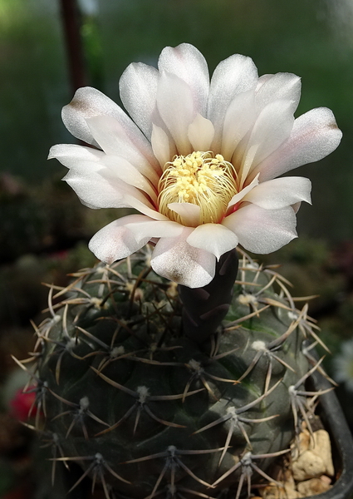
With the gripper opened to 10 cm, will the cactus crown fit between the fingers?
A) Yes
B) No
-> A
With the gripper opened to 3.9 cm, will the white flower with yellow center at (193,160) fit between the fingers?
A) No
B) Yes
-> A
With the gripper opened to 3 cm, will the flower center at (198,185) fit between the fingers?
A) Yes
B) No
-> A
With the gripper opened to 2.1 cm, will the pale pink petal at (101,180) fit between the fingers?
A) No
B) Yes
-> B
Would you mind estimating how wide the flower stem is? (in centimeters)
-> 1.2 cm
